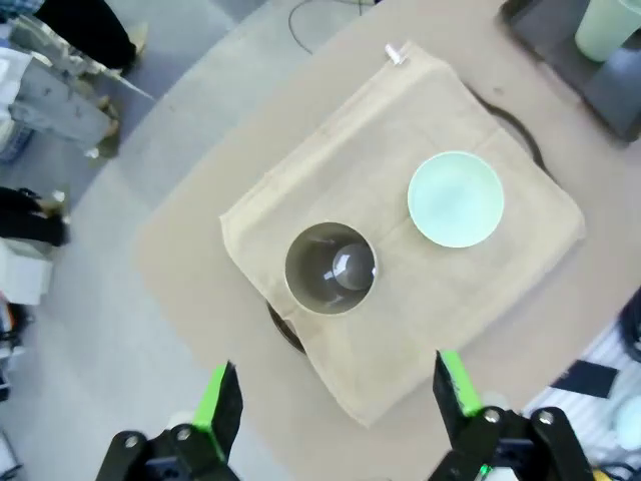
Q1. Of pixel column 248, row 93 and pixel column 424, row 71, which lies nearer to the camera? Use a full sentence.
A1. In this photo, of pixel column 248, row 93 and pixel column 424, row 71, the one closer to the camera is pixel column 424, row 71.

Q2. I'd like the distance from the camera to pixel column 53, row 89. A rough figure will do. Use a full sentence.
A2. Relative to the camera, pixel column 53, row 89 sits at a depth of 116cm.

Q3. closer one? pixel column 160, row 272 / pixel column 90, row 394
Use a full sentence.
A3. Looking at pixel column 160, row 272 and pixel column 90, row 394, what sits nearer the lens is pixel column 160, row 272.

Q4. What is the depth value of pixel column 528, row 197? A rough figure will do. Use a full sentence.
A4. From the lens, pixel column 528, row 197 is about 42cm away.

Q5. What is the direct line distance between pixel column 248, row 93 and pixel column 528, row 197? A rough figure will do. Use a full sentence.
A5. Going straight from pixel column 248, row 93 to pixel column 528, row 197 covers 141cm.

Q6. At what distance from the camera does pixel column 571, row 379 appear? A rough figure will do. Use a full sentence.
A6. The image puts pixel column 571, row 379 at a depth of 51cm.

